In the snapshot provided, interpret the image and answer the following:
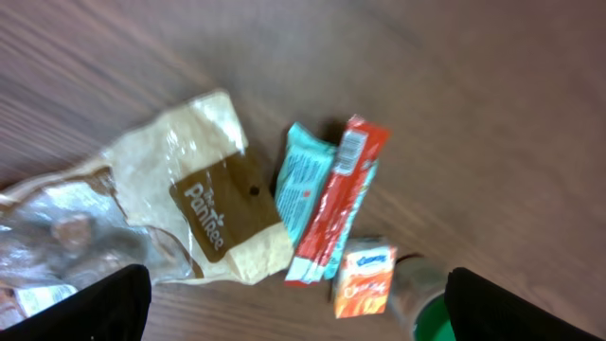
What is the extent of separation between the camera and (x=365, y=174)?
24.5 cm

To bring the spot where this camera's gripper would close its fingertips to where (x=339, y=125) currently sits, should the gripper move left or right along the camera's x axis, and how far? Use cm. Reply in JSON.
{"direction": "right", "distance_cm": 3.4}

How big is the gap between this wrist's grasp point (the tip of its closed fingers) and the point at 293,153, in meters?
0.152

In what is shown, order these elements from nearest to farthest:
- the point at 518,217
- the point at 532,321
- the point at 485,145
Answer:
the point at 532,321 → the point at 485,145 → the point at 518,217

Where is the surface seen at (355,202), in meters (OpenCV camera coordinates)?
(0.046, 0.028, 0.255)

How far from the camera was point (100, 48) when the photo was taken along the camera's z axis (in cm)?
20.8

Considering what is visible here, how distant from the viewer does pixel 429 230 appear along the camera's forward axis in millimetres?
323

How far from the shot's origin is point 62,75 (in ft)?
0.678

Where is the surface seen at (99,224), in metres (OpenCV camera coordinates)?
(-0.156, 0.043, 0.237)

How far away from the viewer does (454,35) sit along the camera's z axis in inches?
10.57

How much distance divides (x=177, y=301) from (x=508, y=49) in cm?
38.4

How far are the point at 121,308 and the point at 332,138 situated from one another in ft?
0.694

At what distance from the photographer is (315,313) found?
317 mm

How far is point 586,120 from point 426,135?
0.657 feet

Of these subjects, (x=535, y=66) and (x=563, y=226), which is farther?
(x=563, y=226)

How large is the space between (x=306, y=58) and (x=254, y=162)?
92 mm

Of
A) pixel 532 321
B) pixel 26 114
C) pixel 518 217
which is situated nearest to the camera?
pixel 532 321

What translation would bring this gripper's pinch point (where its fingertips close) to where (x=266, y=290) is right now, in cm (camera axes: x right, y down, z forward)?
(-3.2, 8.2, 20.0)

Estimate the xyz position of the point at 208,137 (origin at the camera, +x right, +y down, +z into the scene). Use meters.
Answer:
(-0.066, -0.022, 0.221)

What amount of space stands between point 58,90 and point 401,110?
266 millimetres

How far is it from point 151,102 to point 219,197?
0.282ft

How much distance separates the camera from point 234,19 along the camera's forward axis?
0.732ft

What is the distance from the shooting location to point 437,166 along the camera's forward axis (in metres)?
0.303

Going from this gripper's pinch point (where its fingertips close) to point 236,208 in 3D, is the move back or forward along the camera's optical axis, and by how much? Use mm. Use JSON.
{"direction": "forward", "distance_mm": 135}

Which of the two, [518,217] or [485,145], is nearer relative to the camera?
[485,145]

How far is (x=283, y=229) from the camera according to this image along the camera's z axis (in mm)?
247

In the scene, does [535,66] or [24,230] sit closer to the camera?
[24,230]
